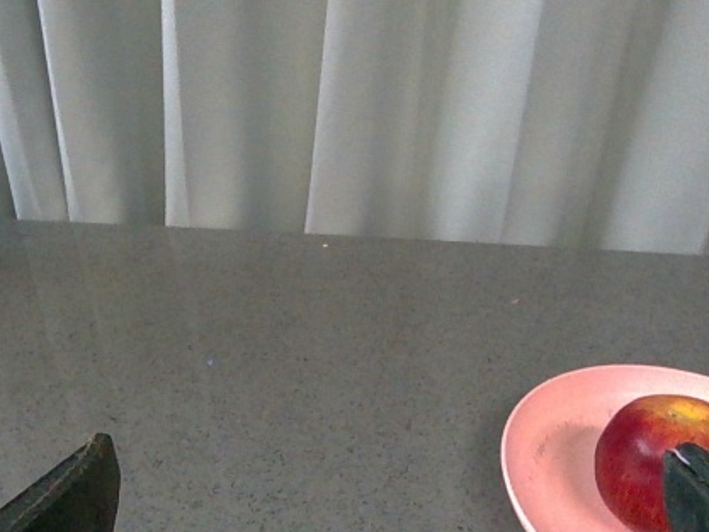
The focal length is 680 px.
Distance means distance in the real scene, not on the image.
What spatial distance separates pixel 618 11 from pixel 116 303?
0.518 metres

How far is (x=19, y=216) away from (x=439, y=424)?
0.553 m

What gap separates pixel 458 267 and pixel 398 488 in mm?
316

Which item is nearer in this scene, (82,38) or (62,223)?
(82,38)

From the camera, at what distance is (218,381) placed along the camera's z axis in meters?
0.505

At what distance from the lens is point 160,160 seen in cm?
73.1

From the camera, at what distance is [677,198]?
0.701m

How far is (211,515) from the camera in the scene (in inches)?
15.22

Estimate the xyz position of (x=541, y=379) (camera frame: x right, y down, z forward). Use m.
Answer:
(0.142, 0.087, 0.518)

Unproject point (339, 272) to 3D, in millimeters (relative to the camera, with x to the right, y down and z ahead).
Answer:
(-16, 8, 669)

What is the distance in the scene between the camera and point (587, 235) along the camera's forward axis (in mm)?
751

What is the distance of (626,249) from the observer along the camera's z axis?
2.427 feet

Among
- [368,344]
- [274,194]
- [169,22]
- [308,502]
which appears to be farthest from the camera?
[274,194]

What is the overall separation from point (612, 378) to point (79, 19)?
556 millimetres

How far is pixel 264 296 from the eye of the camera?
0.623 meters

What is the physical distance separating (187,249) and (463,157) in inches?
11.75

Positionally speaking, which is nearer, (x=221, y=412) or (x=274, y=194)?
(x=221, y=412)

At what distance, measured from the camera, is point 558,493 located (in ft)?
1.339

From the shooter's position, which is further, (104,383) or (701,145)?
(701,145)

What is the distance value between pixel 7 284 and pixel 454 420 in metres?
0.441

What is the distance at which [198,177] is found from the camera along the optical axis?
71.3 cm

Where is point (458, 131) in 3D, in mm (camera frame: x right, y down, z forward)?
(102, -132, 692)

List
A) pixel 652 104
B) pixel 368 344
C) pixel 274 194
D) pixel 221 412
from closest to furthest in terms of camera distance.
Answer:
pixel 221 412
pixel 368 344
pixel 652 104
pixel 274 194
